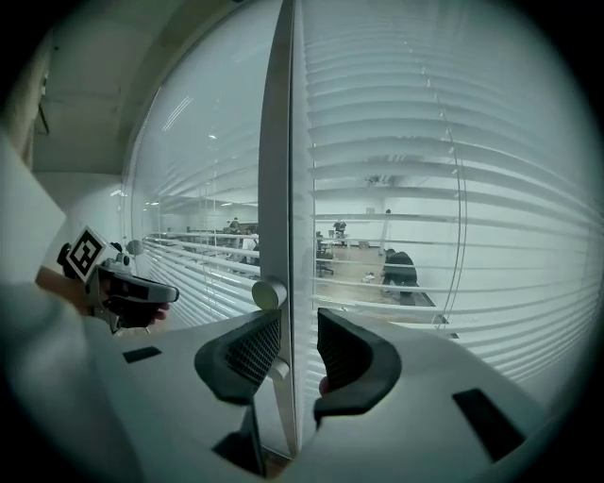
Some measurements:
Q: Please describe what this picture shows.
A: A fisheye view shows a white gripper with black textured fingers in front of a glass partition with a vertical frame and a round knob, with white blinds and a furnished room visible beyond, and a hand-held device bearing a black-and-white square marker on the left.
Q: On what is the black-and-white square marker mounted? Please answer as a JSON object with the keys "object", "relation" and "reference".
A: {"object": "black-and-white square marker", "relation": "on", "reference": "hand-held device on the left"}
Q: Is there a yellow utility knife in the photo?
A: No, there is no yellow utility knife in the photo.
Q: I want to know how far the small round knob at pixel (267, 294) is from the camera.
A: 0.147 m
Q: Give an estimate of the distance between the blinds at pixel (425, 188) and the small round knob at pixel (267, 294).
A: 0.196 m
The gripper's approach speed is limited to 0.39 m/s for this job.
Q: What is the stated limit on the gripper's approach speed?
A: The approach speed limit is 0.39 m/s.
